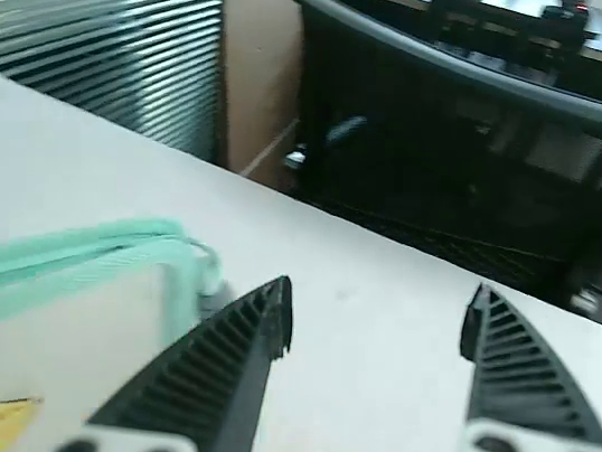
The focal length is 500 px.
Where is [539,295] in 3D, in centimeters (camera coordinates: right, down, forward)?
(32.9, 9.6, 68.7)

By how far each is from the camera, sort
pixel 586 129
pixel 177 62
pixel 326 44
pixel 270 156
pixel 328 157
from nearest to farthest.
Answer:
pixel 586 129
pixel 326 44
pixel 328 157
pixel 177 62
pixel 270 156

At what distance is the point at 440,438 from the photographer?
1.216 ft

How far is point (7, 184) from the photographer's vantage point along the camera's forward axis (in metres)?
0.510

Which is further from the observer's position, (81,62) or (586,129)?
(81,62)

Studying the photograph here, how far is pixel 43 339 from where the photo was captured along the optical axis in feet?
1.262

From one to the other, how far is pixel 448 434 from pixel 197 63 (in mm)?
1017

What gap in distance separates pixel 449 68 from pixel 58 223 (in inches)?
15.41

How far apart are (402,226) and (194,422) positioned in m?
0.633

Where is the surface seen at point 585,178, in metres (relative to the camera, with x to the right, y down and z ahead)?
(0.303, -0.051, 0.525)

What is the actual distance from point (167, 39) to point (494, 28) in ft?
2.627

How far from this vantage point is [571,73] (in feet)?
3.594

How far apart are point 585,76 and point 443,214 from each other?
3.669ft

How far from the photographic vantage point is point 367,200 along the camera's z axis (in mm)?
720

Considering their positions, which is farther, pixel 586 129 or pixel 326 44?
pixel 326 44

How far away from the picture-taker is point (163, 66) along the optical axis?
3.541 ft

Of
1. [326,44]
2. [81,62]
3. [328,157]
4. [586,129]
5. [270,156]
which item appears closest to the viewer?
[586,129]

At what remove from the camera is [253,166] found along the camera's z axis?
1.394 m

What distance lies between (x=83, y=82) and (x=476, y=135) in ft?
2.303

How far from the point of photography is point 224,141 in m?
1.226

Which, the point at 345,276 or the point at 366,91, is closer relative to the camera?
the point at 345,276

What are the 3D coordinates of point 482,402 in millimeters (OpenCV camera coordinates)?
(31, 30, 85)

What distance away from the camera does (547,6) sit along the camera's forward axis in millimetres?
1086
